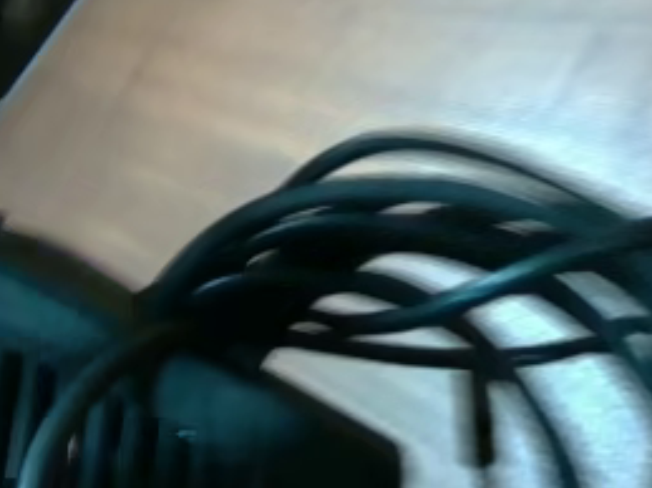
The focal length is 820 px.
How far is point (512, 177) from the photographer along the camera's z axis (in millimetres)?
326

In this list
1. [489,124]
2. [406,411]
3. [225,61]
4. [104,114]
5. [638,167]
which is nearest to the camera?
[638,167]

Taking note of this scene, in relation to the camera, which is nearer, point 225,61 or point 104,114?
point 225,61

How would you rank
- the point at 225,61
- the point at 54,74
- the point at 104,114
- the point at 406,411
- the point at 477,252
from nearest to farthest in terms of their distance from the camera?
the point at 477,252
the point at 406,411
the point at 225,61
the point at 104,114
the point at 54,74

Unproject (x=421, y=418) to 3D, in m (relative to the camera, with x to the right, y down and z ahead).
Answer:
(0.037, 0.065, 0.305)

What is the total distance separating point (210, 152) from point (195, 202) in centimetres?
3.3

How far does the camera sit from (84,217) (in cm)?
55.9

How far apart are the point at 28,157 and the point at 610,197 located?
503 millimetres

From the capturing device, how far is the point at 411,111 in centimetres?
38.5

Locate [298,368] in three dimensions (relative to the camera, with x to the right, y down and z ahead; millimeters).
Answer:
(-10, 54, 361)

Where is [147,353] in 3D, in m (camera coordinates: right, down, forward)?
(-0.023, 0.014, 0.112)

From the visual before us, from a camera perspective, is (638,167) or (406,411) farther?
(406,411)

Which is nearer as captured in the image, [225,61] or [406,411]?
[406,411]

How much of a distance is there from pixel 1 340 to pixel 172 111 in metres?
0.446

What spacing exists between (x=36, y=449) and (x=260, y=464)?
1.13 inches

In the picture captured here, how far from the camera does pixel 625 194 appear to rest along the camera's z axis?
28.5 cm

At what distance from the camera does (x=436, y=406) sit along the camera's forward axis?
0.303 meters

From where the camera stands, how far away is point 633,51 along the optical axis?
1.017 feet

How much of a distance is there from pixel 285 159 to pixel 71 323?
1.084 ft

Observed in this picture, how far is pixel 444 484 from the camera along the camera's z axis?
0.287 meters

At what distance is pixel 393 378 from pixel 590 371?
0.085 m

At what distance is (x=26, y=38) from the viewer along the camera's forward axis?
143 millimetres

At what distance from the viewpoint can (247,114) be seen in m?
0.480
